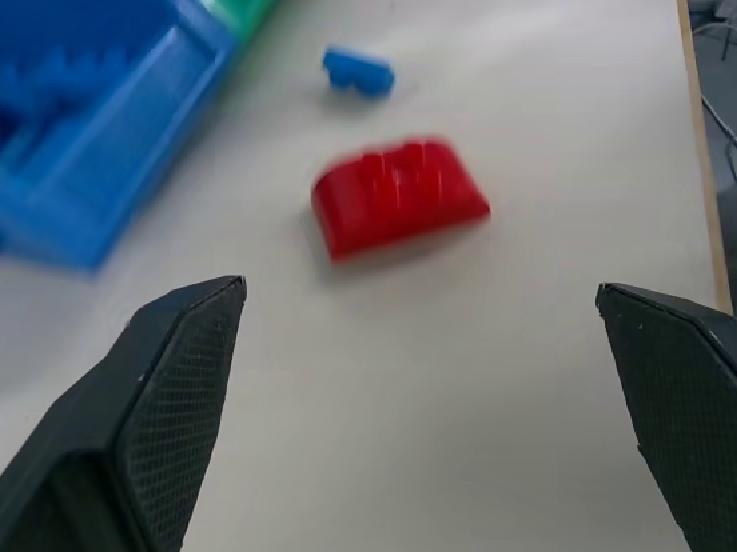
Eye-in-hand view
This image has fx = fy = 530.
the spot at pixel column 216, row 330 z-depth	9 cm.
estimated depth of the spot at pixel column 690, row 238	18 cm.
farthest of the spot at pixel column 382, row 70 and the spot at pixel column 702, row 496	The spot at pixel column 382, row 70.
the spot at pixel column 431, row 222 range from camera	19 cm.
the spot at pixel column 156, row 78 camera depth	21 cm.
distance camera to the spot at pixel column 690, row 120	21 cm.
